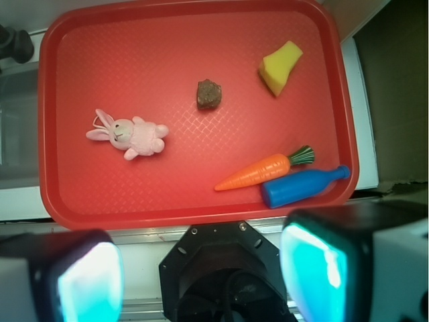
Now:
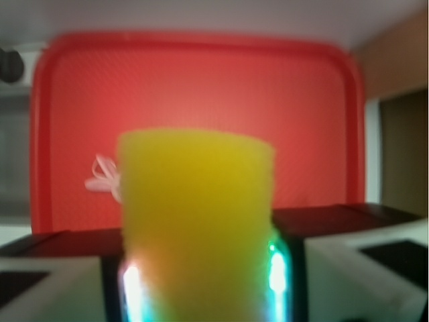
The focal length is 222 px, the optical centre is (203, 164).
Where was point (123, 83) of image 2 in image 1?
[117, 48]
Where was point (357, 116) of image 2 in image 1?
[334, 54]
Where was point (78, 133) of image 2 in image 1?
[80, 94]
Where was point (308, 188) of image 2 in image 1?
[296, 126]
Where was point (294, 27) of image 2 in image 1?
out of view
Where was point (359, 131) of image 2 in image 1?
[338, 67]
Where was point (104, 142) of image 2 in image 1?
[103, 99]
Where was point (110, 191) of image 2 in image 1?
[108, 139]
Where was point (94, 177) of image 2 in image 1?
[94, 129]
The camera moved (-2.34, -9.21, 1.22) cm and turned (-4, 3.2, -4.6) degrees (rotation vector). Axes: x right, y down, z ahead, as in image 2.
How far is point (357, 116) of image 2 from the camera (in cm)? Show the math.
Match in image 1: (334, 54)
Lens distortion: too large to triangulate
Depth ~ 26.7 cm
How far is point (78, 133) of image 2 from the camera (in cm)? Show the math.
Match in image 1: (80, 94)
Lens distortion: too large to triangulate
Depth ~ 26.4 cm
